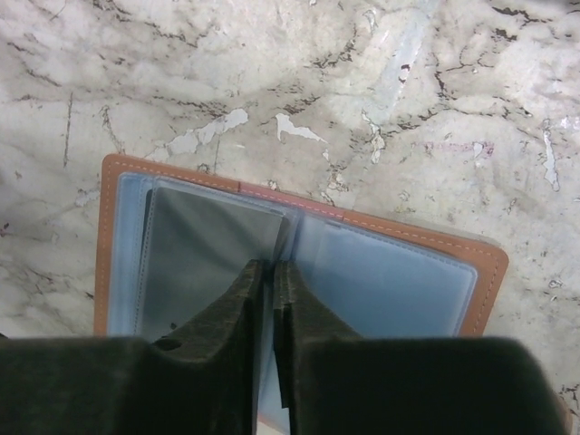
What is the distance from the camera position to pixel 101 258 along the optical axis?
179 millimetres

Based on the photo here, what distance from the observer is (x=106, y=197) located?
0.562 feet

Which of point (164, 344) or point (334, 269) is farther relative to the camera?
point (334, 269)

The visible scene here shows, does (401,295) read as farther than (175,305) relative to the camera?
No

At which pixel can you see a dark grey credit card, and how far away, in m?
(193, 254), 0.161 m

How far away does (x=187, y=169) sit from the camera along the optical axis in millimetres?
160

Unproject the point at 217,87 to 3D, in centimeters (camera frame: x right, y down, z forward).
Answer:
(-2.8, -4.9, 14.9)

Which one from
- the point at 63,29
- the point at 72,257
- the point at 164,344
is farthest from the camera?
the point at 72,257

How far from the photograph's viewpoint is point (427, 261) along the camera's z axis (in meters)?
0.142

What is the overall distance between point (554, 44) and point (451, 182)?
51 millimetres

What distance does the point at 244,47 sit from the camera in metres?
0.143

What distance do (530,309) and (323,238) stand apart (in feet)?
0.259

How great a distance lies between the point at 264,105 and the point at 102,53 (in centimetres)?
7.1

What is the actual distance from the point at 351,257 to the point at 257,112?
65 millimetres

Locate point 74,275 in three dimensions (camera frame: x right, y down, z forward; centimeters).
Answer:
(-10.3, 2.8, 18.6)

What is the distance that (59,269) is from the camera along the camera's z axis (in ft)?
0.616

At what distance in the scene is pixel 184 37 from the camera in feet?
0.485

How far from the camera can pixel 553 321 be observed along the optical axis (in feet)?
0.456
